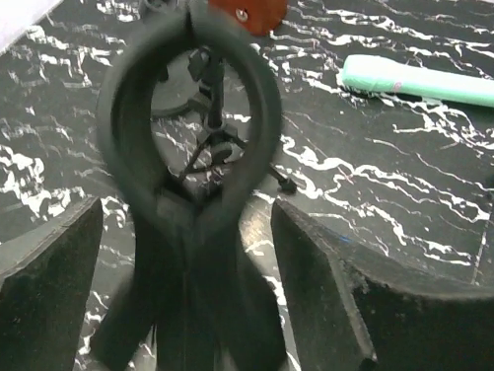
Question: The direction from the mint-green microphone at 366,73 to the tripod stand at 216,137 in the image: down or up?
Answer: down

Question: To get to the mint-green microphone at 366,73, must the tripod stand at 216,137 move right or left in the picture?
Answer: right

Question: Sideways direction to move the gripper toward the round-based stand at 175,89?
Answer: left

